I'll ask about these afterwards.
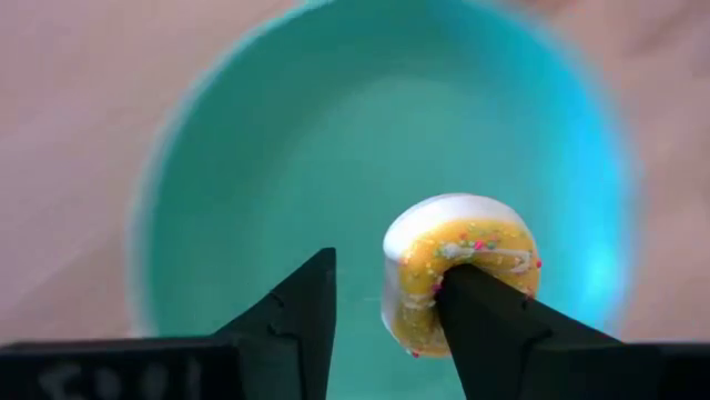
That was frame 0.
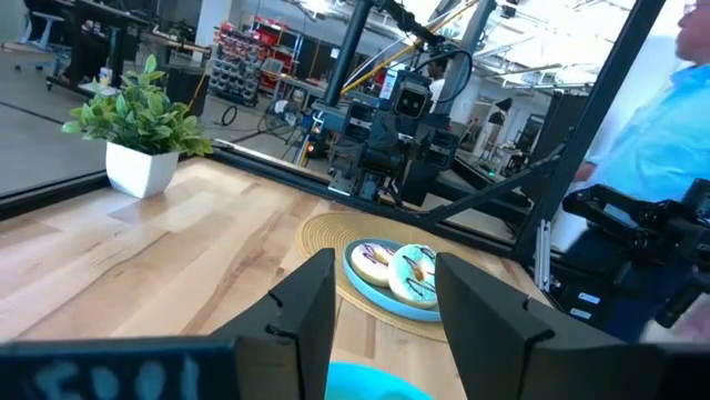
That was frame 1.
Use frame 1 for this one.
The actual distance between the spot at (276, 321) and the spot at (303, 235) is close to 15.1 inches.
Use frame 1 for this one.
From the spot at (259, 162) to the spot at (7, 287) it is 16.1 inches.
